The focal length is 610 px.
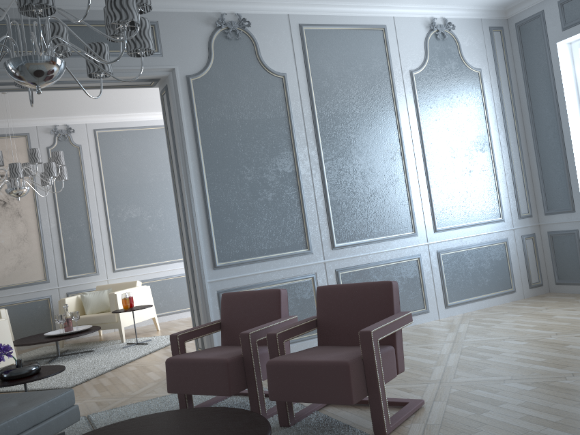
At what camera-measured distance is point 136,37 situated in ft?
8.33

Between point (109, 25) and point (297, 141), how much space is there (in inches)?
103

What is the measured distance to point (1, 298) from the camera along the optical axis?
7.05 m

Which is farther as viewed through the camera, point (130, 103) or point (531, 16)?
point (130, 103)

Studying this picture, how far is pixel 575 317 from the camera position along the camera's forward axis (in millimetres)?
4529

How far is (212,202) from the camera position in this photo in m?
4.45

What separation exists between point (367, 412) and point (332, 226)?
2.06 m

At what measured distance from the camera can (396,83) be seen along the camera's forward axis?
5.25m

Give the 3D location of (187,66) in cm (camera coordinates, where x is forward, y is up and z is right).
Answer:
(445, 112, -75)

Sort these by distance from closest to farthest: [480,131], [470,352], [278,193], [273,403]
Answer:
[273,403], [470,352], [278,193], [480,131]

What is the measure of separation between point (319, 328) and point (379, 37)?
3.02 metres

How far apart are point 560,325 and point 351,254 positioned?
1.61 m

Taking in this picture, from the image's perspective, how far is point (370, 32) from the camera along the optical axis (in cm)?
518

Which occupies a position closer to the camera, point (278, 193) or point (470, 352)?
point (470, 352)

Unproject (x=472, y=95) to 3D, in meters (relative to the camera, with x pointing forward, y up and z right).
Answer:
(5.61, 1.12, 1.68)

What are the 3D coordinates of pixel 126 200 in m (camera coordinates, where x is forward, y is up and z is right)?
(7.77, 0.22, -2.11)

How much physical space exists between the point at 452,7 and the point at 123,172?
4.48 metres

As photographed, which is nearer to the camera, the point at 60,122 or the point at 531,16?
the point at 531,16

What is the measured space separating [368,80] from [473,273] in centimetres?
195

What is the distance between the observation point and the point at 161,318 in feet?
25.7

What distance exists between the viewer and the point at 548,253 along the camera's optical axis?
18.9 ft

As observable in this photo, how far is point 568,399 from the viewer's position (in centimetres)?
278

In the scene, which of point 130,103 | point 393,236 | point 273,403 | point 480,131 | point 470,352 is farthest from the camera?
point 130,103
